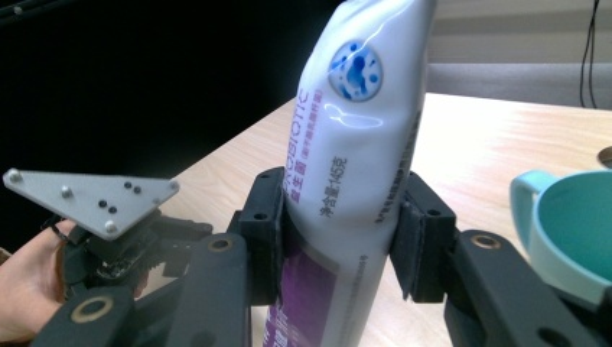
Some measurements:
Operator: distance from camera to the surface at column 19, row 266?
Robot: 8.6 inches
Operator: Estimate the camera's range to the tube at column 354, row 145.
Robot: 2.7 inches
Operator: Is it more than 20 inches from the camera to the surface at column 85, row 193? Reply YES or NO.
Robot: NO
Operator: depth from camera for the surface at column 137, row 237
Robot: 9.2 inches
